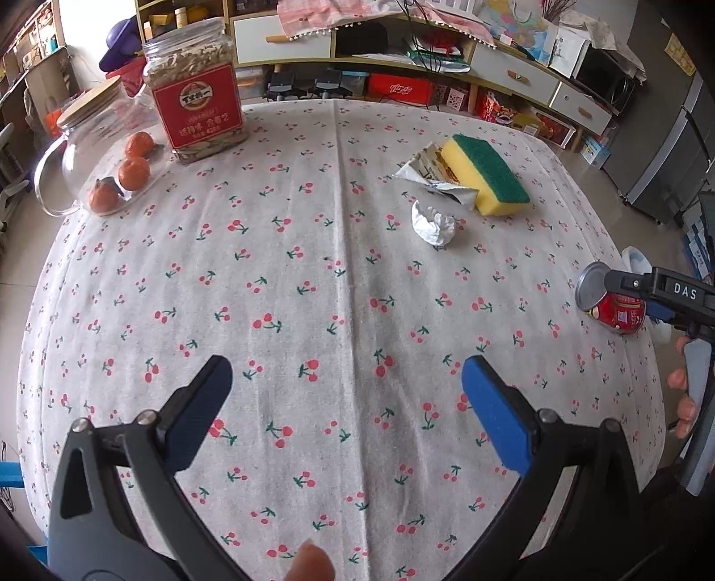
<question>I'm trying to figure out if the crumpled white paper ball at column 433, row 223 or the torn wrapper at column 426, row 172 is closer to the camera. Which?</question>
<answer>crumpled white paper ball</answer>
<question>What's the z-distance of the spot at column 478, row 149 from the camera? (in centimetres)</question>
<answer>22.6</answer>
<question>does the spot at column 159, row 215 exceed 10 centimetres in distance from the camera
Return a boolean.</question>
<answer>True</answer>
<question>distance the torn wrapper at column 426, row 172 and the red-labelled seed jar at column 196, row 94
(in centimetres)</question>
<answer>23.2</answer>
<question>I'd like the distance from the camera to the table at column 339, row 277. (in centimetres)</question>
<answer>18.7</answer>
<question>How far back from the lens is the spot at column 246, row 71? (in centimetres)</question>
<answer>80.0</answer>
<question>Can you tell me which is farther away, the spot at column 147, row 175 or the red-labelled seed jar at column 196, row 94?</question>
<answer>spot at column 147, row 175</answer>
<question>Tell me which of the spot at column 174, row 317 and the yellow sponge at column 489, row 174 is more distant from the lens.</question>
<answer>yellow sponge at column 489, row 174</answer>
